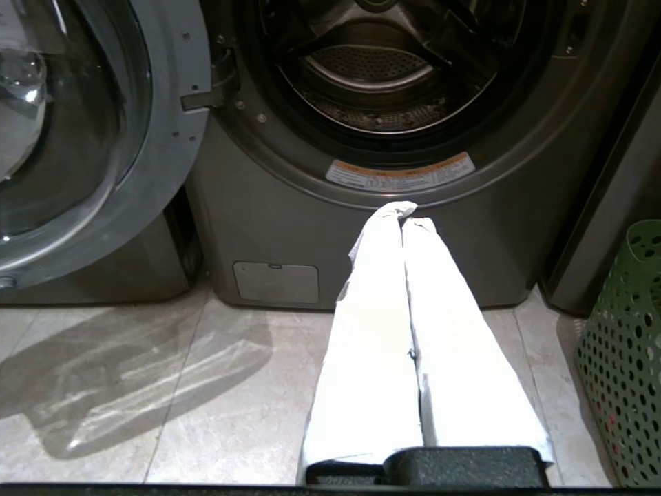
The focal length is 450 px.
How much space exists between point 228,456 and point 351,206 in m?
0.459

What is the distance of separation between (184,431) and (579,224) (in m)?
0.792

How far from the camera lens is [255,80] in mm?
631

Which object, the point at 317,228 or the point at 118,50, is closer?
the point at 118,50

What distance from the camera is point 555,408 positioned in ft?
2.560

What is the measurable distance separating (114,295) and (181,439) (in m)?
0.346

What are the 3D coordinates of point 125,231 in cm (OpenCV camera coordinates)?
(-27.6, -2.2, 62.1)

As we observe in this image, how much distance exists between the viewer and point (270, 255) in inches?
32.53

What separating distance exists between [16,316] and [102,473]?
16.97 inches

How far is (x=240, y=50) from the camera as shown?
1.977 feet

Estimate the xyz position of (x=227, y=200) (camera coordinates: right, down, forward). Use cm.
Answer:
(-16.8, -7.7, 74.4)

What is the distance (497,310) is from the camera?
944 millimetres

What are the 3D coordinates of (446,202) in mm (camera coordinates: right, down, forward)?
(191, -74, 728)

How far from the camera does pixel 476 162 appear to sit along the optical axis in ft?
2.332

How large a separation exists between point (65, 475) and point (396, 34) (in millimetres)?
1122

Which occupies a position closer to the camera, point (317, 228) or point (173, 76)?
point (173, 76)

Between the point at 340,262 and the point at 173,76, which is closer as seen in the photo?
the point at 173,76

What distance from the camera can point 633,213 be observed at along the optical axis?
28.69 inches

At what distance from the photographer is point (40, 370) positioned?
0.862 m

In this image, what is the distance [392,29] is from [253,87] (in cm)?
60.6

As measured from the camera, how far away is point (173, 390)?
32.53 inches
